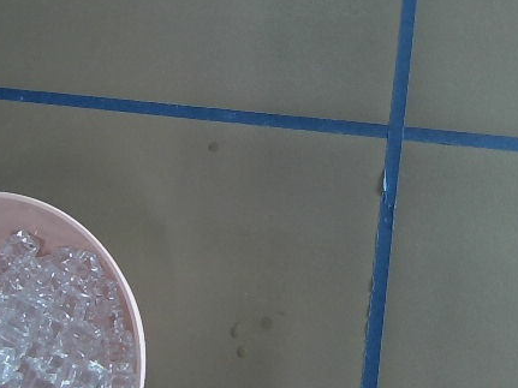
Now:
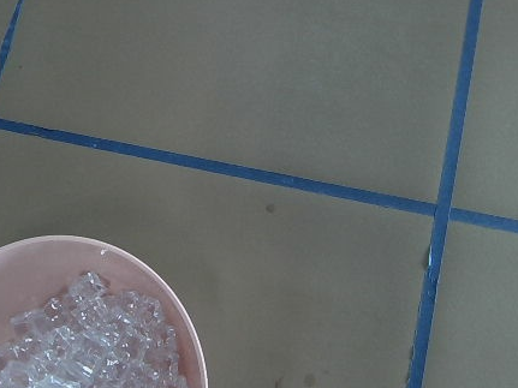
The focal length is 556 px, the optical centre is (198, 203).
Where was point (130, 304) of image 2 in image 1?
[64, 261]
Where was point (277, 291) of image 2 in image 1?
[225, 234]
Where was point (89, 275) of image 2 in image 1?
[20, 235]
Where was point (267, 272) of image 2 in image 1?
[214, 214]
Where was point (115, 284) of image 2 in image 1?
[50, 241]
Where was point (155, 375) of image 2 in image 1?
[97, 333]
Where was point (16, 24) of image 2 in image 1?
out of view
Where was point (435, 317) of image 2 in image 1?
[394, 245]
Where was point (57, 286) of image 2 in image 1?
out of view
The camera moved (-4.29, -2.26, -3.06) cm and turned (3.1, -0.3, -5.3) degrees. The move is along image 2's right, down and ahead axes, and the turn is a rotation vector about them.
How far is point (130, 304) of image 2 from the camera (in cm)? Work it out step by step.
Match in image 1: (64, 261)
Lens distortion: small
With the camera's turn undone = (64, 261) rotated by (-3.1, 0.3, 5.3) degrees = (60, 279)
Parallax in x = 60 − 130 = -70 px
Pixels from centre = 60 − 198 = -138 px
Depth = (focal length × move right − pixels from centre × move ahead) / parallax = (556 × (-4.29) − (-138) × (-3.06)) / (-70) = (-2385.24 − 422.28) / (-70) = -2807.52 / (-70) = 40.1 cm
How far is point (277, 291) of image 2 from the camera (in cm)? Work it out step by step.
Match in image 1: (225, 234)
Lens distortion: small
With the camera's turn undone = (225, 234) rotated by (-3.1, 0.3, 5.3) degrees = (224, 267)
Parallax in x = 224 − 277 = -53 px
Pixels from centre = 224 − 198 = 26 px
Depth = (focal length × move right − pixels from centre × move ahead) / parallax = (556 × (-4.29) − 26 × (-3.06)) / (-53) = (-2385.24 − (-79.56)) / (-53) = -2305.68 / (-53) = 43.5 cm
